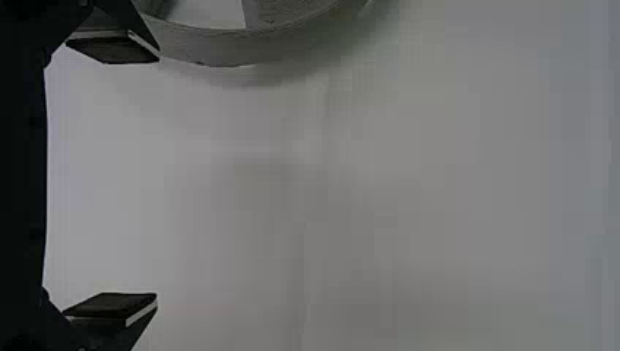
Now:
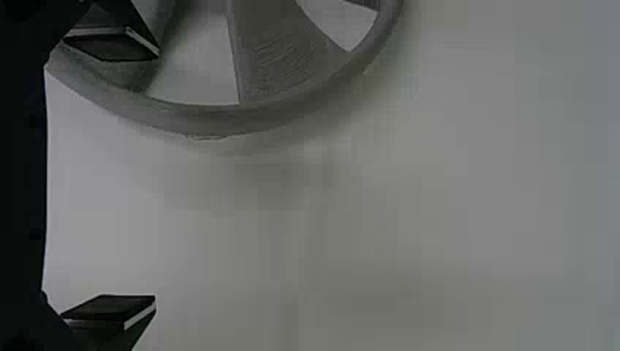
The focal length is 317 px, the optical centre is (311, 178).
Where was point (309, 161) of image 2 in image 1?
[312, 95]
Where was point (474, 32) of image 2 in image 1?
out of view
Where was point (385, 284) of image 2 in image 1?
[385, 208]
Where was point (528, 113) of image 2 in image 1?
[514, 53]
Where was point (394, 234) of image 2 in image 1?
[392, 163]
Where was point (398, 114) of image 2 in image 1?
[393, 53]
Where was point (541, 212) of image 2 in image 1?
[529, 144]
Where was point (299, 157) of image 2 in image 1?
[302, 91]
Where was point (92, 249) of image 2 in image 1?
[113, 173]
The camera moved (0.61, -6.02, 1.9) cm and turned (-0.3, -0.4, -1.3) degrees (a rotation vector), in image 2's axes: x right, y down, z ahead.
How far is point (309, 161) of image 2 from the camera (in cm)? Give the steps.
In image 1: (312, 95)
Lens distortion: small
Corrected for the turn = (312, 95) rotated by (0.3, 0.4, 1.3) degrees = (316, 93)
Disparity in y = 93 - 161 = -68 px
Pixels from centre = 93 - 178 = -85 px
Depth = (focal length * move down - pixels from centre * move ahead) / disparity = (317 * (-6.02) - (-85) * 1.9) / (-68) = (-1908.34 - (-161.5)) / (-68) = -1746.84 / (-68) = 25.7 cm
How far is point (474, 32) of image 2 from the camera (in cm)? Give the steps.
In image 1: out of view, so can't triangulate
Estimated depth ≈ 28.6 cm
